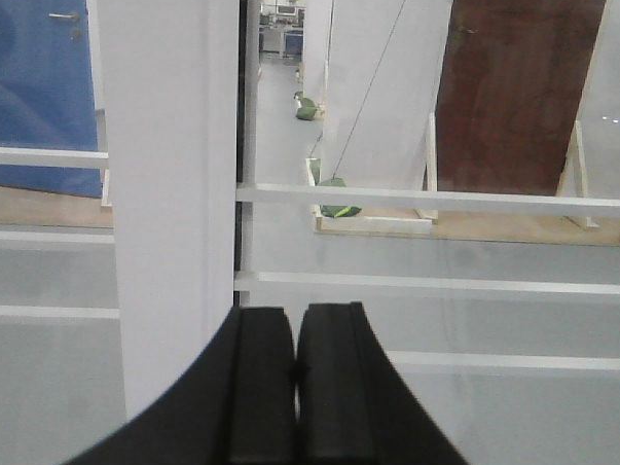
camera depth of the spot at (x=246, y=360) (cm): 9.5
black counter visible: no
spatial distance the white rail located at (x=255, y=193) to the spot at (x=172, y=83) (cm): 11.5
